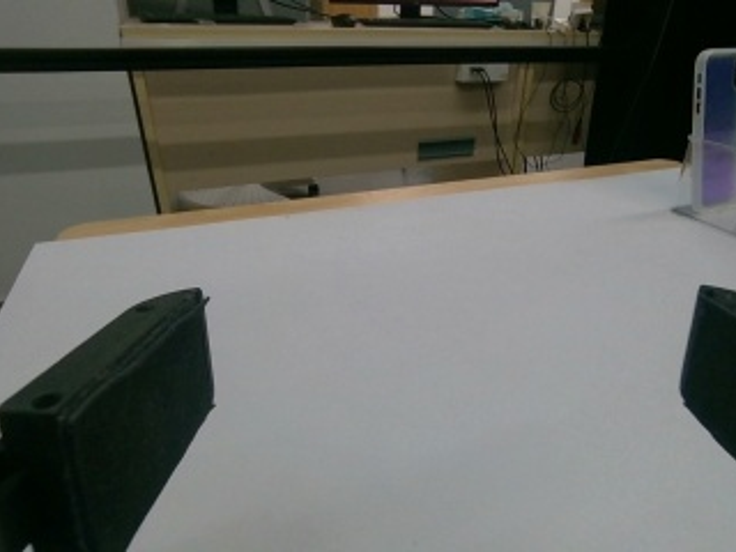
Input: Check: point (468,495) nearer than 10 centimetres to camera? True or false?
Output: False
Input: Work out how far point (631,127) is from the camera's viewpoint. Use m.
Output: 1.398
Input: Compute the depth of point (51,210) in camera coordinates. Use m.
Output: 1.328
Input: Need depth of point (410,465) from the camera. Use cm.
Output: 20.9
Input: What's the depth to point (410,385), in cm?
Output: 25.4
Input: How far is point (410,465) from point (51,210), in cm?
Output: 142.0
